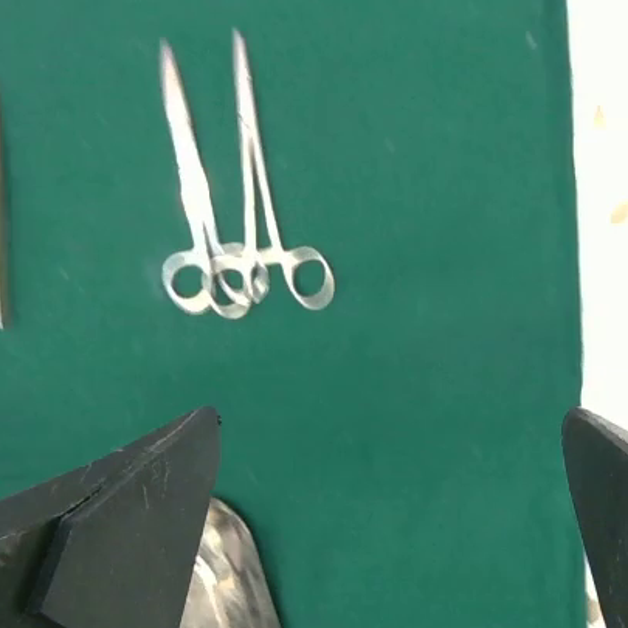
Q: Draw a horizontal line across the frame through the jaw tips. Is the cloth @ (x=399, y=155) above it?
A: Yep
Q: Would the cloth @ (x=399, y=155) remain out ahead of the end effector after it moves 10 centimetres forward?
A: Yep
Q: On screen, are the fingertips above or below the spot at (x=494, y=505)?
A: Above
